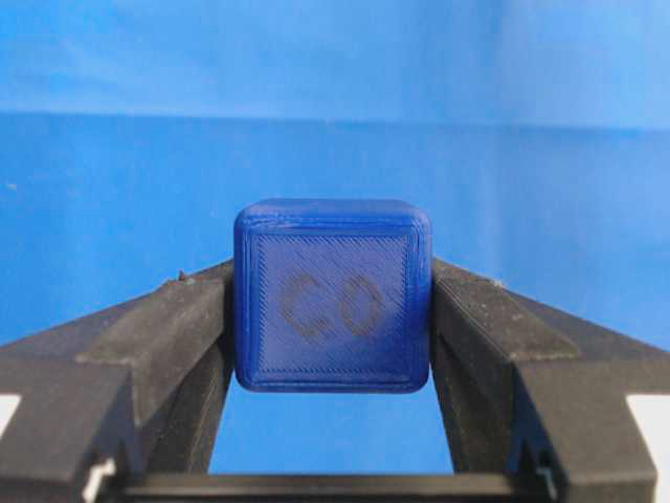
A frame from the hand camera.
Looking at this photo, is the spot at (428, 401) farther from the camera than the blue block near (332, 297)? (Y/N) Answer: Y
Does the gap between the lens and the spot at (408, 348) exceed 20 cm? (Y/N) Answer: N
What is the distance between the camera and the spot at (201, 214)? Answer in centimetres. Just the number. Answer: 35.1
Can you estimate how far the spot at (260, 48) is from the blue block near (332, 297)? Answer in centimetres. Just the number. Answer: 24.8
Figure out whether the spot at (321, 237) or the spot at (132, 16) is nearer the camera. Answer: spot at (321, 237)
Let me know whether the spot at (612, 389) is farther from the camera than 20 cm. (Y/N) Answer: N
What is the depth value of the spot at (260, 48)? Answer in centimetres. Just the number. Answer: 35.4
